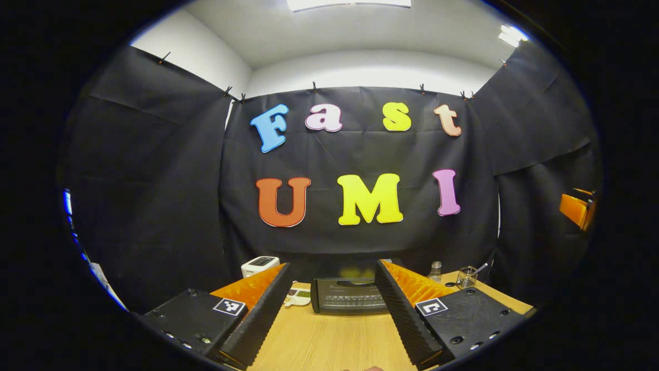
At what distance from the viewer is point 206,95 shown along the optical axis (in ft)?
2.507

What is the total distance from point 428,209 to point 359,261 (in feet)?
1.550

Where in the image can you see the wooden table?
[328,340]

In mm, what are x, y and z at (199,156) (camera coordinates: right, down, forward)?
(-706, -178, 766)

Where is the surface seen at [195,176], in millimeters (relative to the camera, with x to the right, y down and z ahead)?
(-701, -57, 738)

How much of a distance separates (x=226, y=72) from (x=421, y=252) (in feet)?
9.229

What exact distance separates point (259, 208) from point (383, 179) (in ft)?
2.230

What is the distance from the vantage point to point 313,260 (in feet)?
2.705

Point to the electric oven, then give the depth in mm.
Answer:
(347, 295), 478 mm

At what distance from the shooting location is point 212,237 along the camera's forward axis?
0.788m

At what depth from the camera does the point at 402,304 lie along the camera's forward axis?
72mm

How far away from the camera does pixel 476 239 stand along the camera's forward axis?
0.732 metres

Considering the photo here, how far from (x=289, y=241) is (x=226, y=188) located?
0.491m

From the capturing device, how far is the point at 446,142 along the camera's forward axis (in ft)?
2.982

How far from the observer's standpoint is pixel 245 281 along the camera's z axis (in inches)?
3.95

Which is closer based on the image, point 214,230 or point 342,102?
point 214,230

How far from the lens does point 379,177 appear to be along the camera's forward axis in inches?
35.55

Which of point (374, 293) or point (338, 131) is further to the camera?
point (338, 131)
